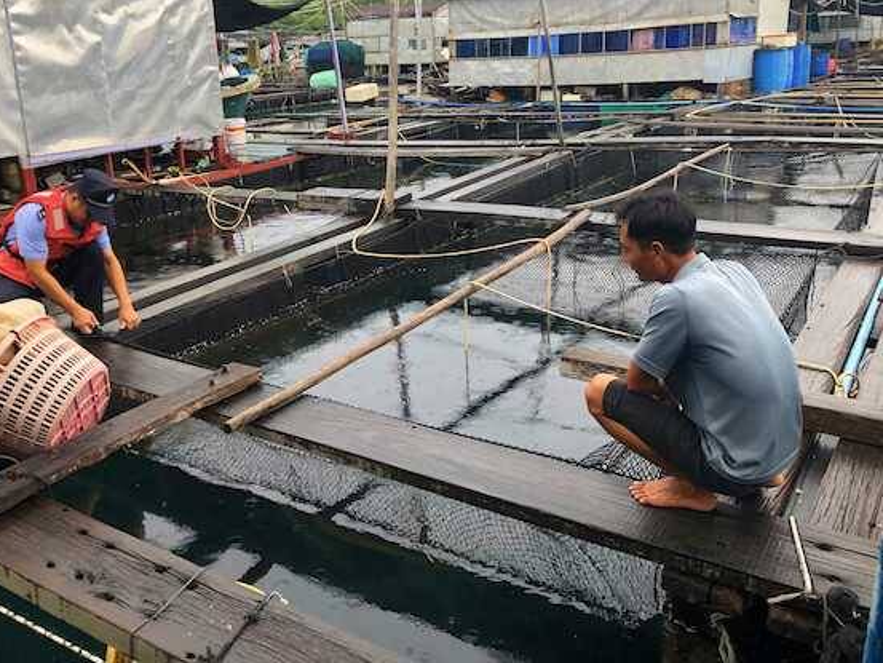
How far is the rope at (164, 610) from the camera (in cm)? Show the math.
Endpoints: (197, 566), (129, 656)
True size ≈ 40.1 cm
Size in pixels = √((197 − 129)² + (656 − 566)²) = 113 px
Focal length ≈ 780 px
Depth = focal length × true size ÷ size in pixels = 780 × 40.1 ÷ 113 = 276.8 cm
